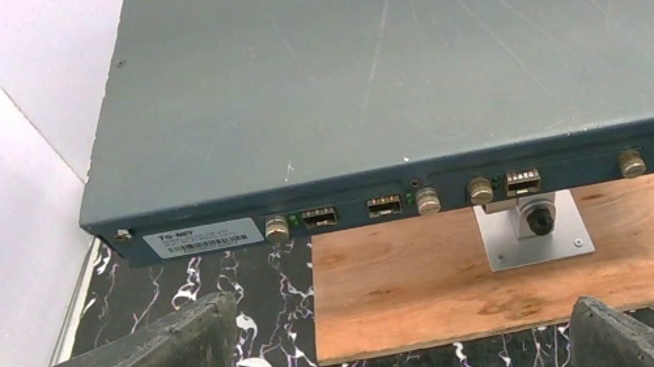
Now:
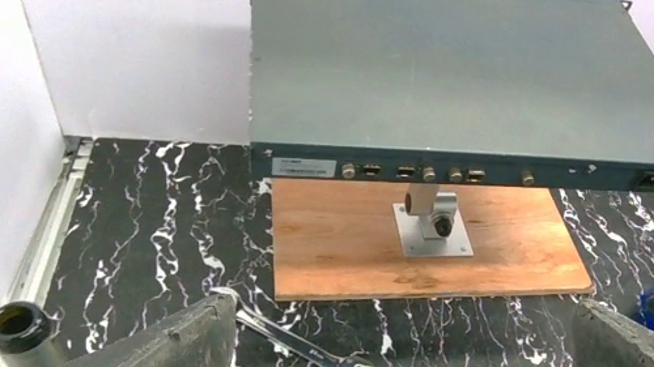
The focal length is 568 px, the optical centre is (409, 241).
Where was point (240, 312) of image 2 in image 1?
out of view
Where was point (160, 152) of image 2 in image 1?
hidden
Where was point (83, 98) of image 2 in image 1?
[87, 143]
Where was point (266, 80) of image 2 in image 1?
[127, 99]
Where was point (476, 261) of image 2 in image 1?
[600, 260]
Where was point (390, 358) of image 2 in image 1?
out of view
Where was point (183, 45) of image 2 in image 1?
hidden
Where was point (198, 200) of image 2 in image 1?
hidden
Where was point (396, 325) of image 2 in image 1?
out of view
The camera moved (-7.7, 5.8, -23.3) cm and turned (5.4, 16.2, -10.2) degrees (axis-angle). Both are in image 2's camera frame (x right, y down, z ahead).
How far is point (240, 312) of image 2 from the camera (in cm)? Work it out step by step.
Same point in image 1: out of view, so can't triangulate
Depth ≈ 66.4 cm
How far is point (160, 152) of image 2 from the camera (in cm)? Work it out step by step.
Same point in image 1: hidden, so can't triangulate
Depth ≈ 81.7 cm
